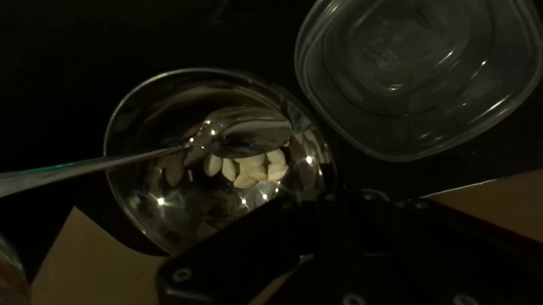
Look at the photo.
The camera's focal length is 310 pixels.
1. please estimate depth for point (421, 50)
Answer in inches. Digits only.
12.2
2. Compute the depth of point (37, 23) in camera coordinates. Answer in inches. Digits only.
14.3
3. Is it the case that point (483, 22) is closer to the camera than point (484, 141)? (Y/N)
Y
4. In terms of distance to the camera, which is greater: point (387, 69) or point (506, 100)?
point (387, 69)
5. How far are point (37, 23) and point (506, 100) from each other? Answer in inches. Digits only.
19.4
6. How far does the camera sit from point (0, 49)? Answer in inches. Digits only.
15.5
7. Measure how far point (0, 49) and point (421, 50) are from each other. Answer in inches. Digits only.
19.7
